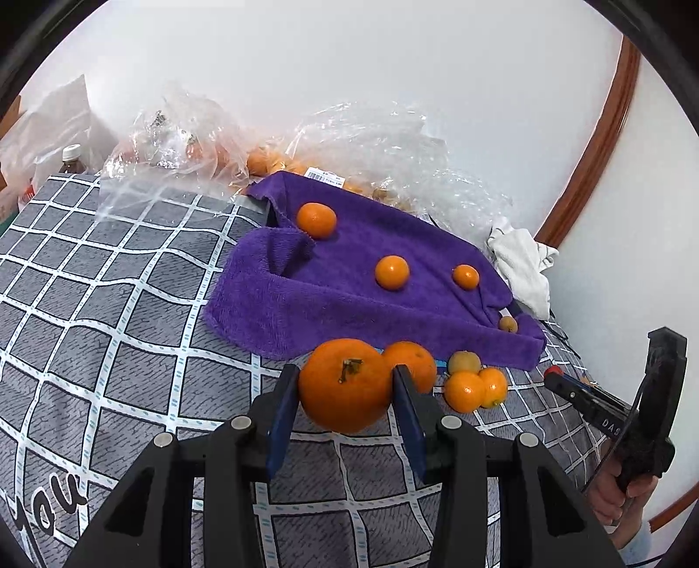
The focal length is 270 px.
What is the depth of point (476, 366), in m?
0.196
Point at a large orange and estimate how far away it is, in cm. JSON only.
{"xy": [345, 389], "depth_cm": 10.3}
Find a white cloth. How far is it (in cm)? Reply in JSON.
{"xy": [520, 259], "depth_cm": 40.8}
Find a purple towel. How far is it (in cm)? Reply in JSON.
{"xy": [287, 292], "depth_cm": 14.8}
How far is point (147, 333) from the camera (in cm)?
12.1
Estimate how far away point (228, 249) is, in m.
0.205
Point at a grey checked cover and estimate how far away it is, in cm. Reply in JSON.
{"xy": [156, 373], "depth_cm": 10.9}
